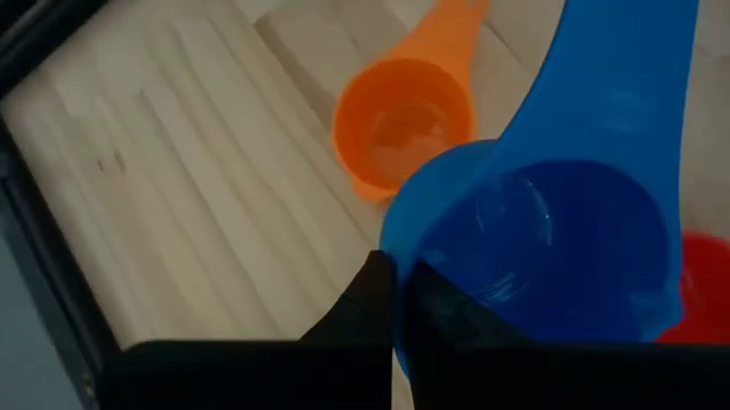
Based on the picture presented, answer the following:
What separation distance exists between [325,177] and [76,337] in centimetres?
24.4

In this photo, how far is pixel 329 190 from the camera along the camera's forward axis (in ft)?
0.911

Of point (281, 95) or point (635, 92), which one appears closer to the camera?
point (635, 92)

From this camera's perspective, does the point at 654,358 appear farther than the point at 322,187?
No

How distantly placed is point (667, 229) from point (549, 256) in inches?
1.53

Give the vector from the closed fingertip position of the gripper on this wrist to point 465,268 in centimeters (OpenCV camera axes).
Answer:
(2.5, 0.2, 2.3)

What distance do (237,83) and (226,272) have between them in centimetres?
15.4

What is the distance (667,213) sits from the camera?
9.9 cm

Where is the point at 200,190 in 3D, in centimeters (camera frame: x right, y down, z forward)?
(-13.7, -1.5, 30.2)

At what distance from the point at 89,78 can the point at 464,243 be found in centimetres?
38.1

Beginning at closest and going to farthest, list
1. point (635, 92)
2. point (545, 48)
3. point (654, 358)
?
point (654, 358)
point (635, 92)
point (545, 48)

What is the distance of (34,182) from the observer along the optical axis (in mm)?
341

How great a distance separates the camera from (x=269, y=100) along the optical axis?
0.295 metres

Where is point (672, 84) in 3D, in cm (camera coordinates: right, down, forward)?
(7.4, -3.0, 8.8)

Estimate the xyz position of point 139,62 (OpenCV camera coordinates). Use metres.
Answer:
(-0.203, -0.131, 0.326)

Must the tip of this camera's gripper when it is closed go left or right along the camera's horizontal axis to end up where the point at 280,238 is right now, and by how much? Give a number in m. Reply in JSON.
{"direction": "left", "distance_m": 0.077}

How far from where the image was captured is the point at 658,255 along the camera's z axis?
0.106 meters

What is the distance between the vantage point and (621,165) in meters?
0.093

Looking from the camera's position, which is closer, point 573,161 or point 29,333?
point 573,161

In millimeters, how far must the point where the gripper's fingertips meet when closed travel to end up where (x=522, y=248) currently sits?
53

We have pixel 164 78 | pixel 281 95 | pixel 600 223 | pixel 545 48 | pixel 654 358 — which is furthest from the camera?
pixel 164 78

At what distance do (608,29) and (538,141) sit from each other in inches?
1.12

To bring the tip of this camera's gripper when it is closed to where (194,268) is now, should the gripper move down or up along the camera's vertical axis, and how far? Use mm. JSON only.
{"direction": "down", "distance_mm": 29}

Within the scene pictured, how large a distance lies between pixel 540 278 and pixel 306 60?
0.239m

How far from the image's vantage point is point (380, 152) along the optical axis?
26.1 cm

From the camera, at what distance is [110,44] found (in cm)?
33.5

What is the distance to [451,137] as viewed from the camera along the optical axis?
0.249 metres
